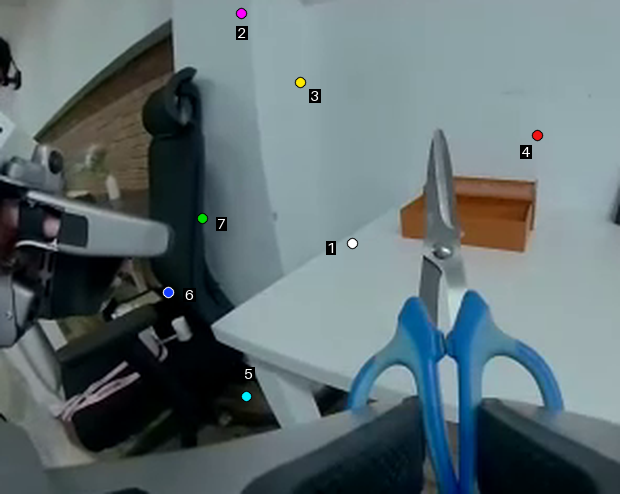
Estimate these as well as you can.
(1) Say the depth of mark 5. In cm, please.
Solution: Measured from the camera, mark 5 is 144.5 cm away.
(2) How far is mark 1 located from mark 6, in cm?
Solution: The distance separating mark 1 and mark 6 is roughly 81.7 cm.
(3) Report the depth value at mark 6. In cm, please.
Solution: From the lens, mark 6 is about 119.5 cm away.
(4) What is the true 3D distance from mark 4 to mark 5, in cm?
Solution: The actual distance between mark 4 and mark 5 is close to 152.4 cm.
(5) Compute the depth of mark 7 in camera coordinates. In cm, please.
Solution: Mark 7 is at a depth of 93.6 cm.
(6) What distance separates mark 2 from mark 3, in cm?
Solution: The segment joining mark 2 and mark 3 has a length of 26.5 cm.
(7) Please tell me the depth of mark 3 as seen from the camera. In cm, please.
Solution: Mark 3 appears at a camera distance of 96.2 cm.
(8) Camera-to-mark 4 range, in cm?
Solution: Mark 4 has a depth from the camera of 60.6 cm.
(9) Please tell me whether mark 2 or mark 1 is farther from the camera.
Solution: Given mark 2 and mark 1, the farther one from the lens is mark 2.
